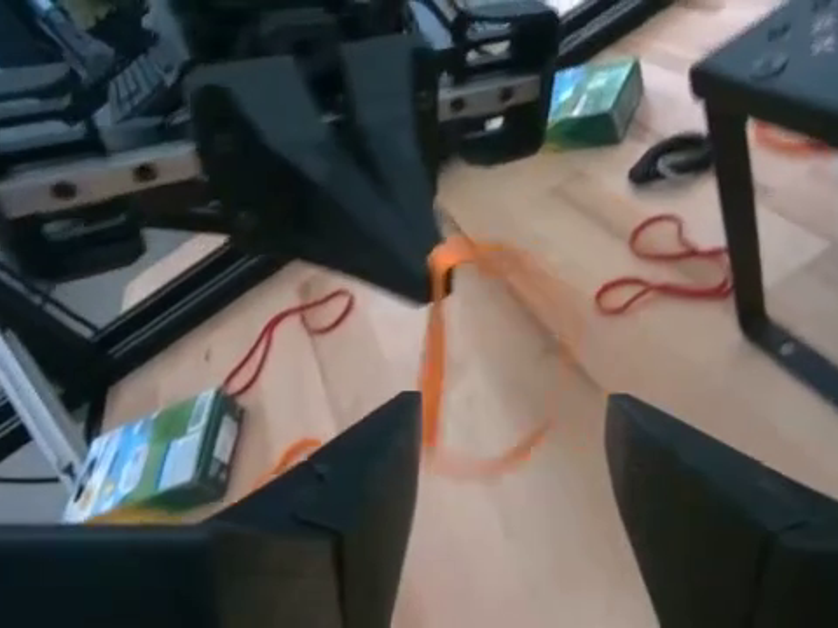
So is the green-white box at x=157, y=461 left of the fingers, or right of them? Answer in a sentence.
To center on the green-white box at x=157, y=461, the arm must translate left.

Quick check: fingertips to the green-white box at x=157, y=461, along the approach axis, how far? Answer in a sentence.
The forward offset of the green-white box at x=157, y=461 from the gripper's fingertips along the approach axis is 0.202m.

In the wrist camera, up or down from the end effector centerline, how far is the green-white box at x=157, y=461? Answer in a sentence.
In the eye-in-hand camera, the up/down gap between the gripper's aim and the green-white box at x=157, y=461 is 0.153m down.

